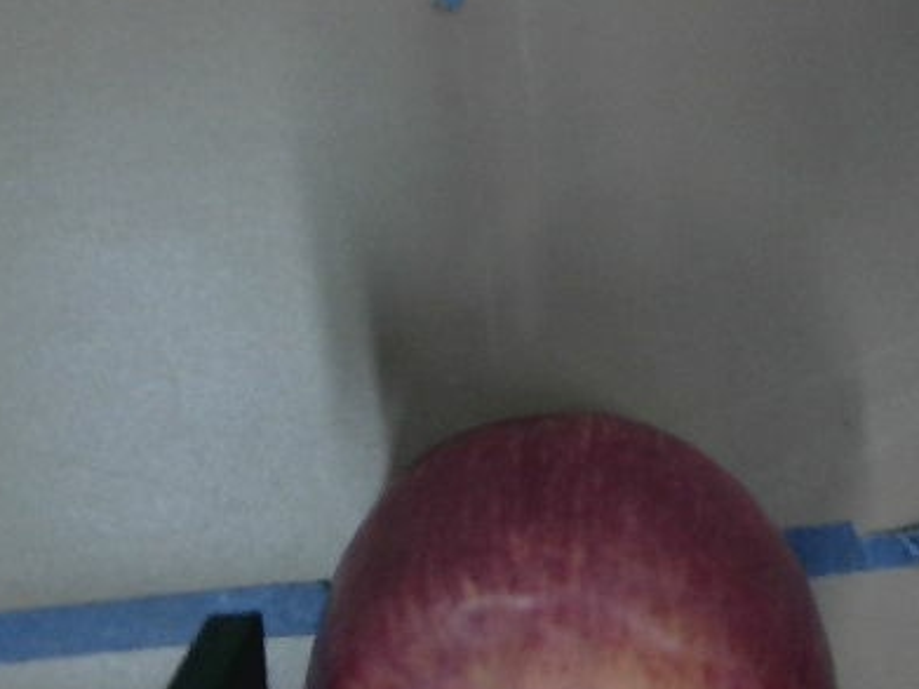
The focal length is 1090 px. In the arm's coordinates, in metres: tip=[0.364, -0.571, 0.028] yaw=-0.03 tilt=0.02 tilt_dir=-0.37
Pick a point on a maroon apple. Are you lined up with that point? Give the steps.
Maroon apple: at (569, 619)
Going straight down, the gripper lands at: (590, 631)
Offset right in the picture ≈ -0.004 m
Offset up in the picture ≈ 0.016 m
Picture right, in the arm's axes = (cos(yaw), sin(yaw)) = (cos(-0.03), sin(-0.03)) = (1.000, -0.030)
Picture up, in the arm's axes = (-sin(yaw), cos(yaw)) = (0.030, 1.000)
Move = offset right × picture right + offset up × picture up = -0.004 × (1.000, -0.030) + 0.016 × (0.030, 1.000) = (-0.004, 0.016) m
Target = tip + move = (0.364, -0.571) + (-0.004, 0.016) = (0.360, -0.555) m
Distance to move = √((-0.004)² + 0.016²) = 0.016 m
Lined up (within 0.02 m)? 0.016 < 0.02, so yes
